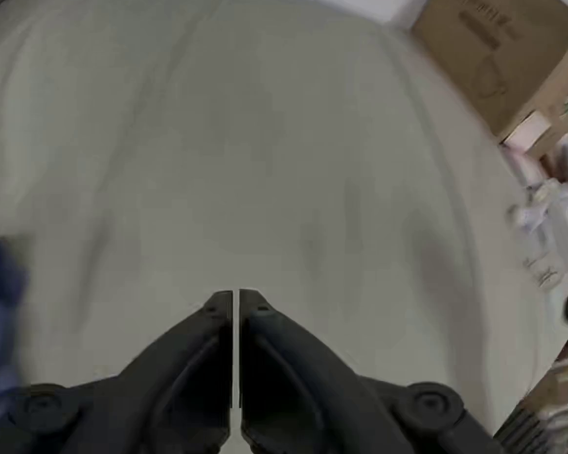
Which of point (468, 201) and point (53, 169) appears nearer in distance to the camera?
point (53, 169)

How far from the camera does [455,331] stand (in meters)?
0.296

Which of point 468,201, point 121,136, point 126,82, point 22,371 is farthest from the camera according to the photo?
point 468,201

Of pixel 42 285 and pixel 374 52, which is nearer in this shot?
pixel 42 285

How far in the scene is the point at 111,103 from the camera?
273 mm

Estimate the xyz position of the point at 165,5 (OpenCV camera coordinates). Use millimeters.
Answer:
(-251, -492, 442)

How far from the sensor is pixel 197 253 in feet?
0.772

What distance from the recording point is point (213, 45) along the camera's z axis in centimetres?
40.2

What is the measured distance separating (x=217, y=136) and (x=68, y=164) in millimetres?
172

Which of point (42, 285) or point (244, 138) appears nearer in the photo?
point (42, 285)

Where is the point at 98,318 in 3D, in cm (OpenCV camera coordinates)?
(-13.9, 7.9, 17.9)

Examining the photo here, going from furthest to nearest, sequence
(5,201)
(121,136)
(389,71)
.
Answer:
(389,71)
(121,136)
(5,201)

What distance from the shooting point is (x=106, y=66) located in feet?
0.981

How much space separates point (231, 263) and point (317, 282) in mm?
84

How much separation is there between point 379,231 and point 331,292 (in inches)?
4.11

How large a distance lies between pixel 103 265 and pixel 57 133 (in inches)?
6.86

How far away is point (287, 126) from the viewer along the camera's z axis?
352 millimetres

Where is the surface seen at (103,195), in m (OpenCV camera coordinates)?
(-0.168, -0.024, 0.223)

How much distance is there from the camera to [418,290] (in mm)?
303

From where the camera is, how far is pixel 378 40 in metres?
0.726

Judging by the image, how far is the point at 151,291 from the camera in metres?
0.206

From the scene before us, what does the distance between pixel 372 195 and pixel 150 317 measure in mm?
284

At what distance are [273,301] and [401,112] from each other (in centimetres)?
45.3
